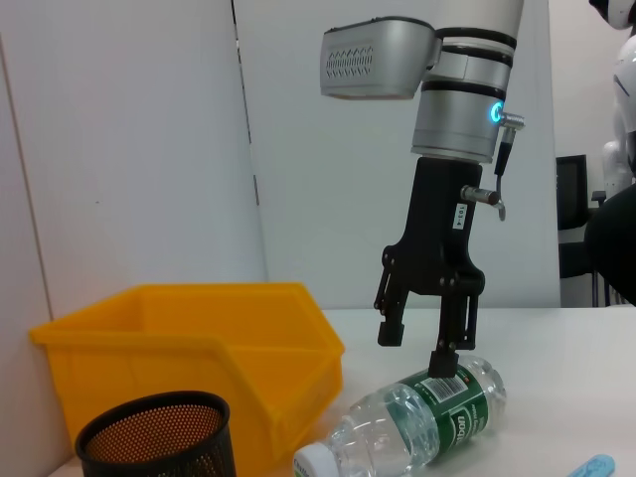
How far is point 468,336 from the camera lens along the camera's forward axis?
1.290 feet

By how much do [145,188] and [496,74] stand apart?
0.398m

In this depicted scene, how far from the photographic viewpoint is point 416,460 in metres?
0.422

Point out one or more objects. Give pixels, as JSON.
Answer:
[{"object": "clear bottle", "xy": [427, 418]}]

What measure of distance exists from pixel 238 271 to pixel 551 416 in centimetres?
44.6

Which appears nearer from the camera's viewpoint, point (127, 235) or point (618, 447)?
point (618, 447)

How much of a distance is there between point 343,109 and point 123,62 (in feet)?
0.987

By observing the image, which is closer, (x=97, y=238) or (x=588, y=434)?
(x=588, y=434)

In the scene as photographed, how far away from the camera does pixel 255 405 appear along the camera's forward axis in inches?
16.68

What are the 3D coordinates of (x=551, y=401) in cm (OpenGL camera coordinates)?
(20.6, -13.8, -52.5)

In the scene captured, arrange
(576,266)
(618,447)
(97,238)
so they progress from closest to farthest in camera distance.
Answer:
1. (618,447)
2. (97,238)
3. (576,266)

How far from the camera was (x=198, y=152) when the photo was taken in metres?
0.732

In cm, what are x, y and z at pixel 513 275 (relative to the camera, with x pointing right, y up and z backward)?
(26.1, -4.4, -78.5)

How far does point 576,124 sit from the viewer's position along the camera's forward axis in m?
2.582

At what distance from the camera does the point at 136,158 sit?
62.4 cm

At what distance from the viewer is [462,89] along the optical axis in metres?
0.357

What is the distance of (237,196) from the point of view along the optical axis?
820mm

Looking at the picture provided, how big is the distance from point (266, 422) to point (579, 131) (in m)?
2.526
